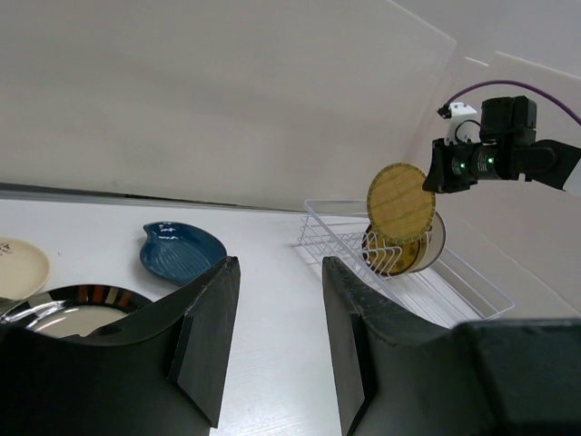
Input: Tell me the distance from the viewpoint to the point at [124, 114].
A: 43.3 inches
B: 27.0 inches
Output: B
Input: Can you measure the point at [225, 15] to the point at [411, 114]?
A: 34.4 inches
B: 50.1 inches
C: 23.7 inches
Output: C
Input: What's the camera-distance offset of the point at [477, 237] beyond the point at [225, 15]?
A: 44.5 inches
B: 5.3 inches
C: 10.8 inches
D: 21.9 inches
Output: C
Input: Is the point at [199, 145] less than 24 inches away from where the picture was taken?
A: Yes
B: No
Output: B
Input: Where along the depth axis is the point at [138, 43], counting from the camera?
A: 24.7 inches
B: 49.5 inches
Output: A
Input: Does the point at [211, 179] appear deeper in the image than the point at [411, 114]?
A: No
B: Yes
Output: A
